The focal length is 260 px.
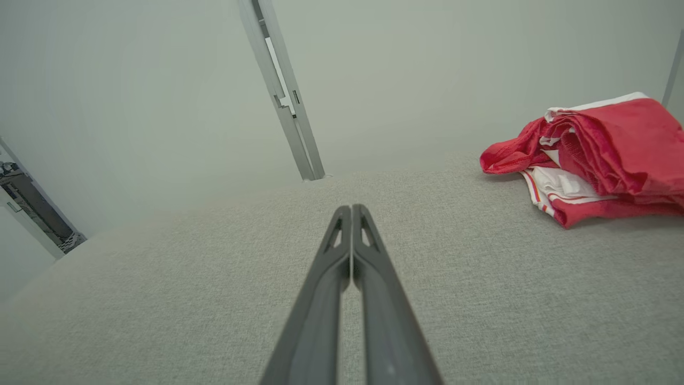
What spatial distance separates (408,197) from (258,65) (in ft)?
1.820

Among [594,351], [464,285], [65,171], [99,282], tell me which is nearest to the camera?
[594,351]

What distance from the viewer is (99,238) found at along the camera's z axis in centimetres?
55.1

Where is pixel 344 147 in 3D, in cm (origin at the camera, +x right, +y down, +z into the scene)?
(1.5, -12.9, 77.7)

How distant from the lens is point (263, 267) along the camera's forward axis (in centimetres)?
31.0

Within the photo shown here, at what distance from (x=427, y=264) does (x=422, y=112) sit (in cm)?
55.2

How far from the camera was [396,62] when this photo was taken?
655mm

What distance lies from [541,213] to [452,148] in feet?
1.664

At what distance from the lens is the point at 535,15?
0.582 metres

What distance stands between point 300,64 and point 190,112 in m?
0.353

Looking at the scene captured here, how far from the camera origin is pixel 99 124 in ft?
2.597

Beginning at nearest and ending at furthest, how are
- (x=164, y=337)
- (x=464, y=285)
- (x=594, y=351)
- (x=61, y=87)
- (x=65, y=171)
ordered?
(x=594, y=351), (x=464, y=285), (x=164, y=337), (x=61, y=87), (x=65, y=171)

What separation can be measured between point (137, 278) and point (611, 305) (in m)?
0.513

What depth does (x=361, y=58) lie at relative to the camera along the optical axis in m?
0.656

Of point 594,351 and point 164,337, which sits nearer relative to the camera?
point 594,351

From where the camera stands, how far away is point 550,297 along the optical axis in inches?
7.90

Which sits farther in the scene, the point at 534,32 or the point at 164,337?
the point at 534,32

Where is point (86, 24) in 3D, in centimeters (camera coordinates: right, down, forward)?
(-66.4, -43.6, 65.5)

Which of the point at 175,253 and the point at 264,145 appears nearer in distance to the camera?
the point at 175,253

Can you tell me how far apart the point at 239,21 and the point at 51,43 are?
0.554 meters

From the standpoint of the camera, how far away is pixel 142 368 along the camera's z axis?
24.0cm

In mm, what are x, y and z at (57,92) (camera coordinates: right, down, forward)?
(-841, -294, 748)

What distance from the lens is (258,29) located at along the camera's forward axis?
0.645m
